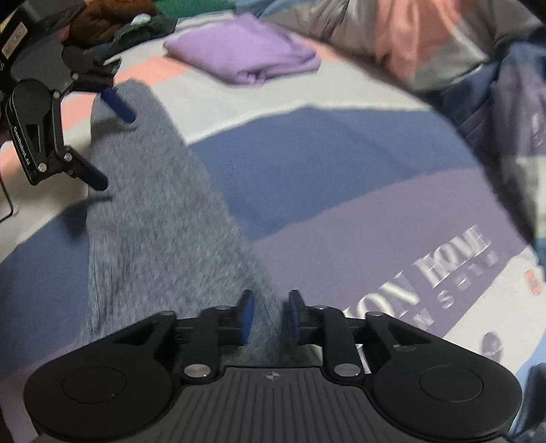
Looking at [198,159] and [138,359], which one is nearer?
[138,359]

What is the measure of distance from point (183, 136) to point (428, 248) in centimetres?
27.5

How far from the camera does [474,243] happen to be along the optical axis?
21.0 cm

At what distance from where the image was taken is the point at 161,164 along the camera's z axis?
21.9 centimetres

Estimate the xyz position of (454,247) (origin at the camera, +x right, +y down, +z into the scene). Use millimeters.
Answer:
(178, 10, 205)

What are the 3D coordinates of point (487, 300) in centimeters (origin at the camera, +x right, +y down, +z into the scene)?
(21.0, 6.2, 17.8)

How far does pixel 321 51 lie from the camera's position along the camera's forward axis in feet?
1.378

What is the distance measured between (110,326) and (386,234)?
0.727 feet

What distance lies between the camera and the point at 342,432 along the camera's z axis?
0.119 feet

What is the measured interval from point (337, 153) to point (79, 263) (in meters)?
0.275

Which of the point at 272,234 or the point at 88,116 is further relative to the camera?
the point at 88,116

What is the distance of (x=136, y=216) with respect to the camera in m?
0.187

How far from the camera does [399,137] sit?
28.2 cm

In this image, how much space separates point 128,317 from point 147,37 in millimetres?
699

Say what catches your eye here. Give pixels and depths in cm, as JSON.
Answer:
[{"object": "folded purple garment", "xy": [246, 61], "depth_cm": 29.6}]

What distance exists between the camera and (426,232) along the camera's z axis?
0.211 metres

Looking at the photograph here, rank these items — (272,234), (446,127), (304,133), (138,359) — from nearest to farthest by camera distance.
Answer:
(138,359) → (272,234) → (304,133) → (446,127)

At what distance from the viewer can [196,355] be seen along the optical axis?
0.062m
